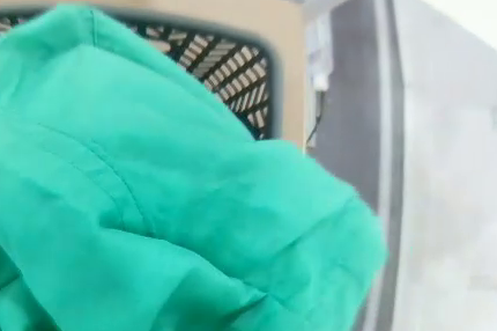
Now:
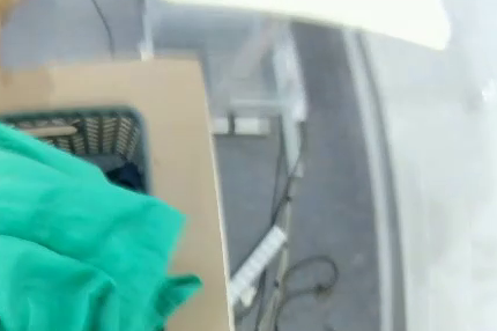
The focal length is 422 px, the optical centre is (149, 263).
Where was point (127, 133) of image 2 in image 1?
[234, 69]
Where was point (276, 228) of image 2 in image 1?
hidden
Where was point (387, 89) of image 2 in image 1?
[412, 77]
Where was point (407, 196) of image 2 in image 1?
[414, 188]
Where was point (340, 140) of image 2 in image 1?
[356, 118]
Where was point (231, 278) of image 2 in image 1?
hidden
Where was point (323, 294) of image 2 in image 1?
hidden
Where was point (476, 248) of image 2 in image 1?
[480, 257]
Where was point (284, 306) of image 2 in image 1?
hidden
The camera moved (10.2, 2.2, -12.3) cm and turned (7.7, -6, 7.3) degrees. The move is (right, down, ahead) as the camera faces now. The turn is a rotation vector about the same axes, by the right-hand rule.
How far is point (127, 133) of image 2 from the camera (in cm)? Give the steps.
Same point in image 1: (234, 69)
Lens distortion: too large to triangulate
Depth ≈ 42.7 cm
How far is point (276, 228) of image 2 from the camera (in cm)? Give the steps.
Same point in image 1: hidden, so can't triangulate
Depth ≈ 142.3 cm
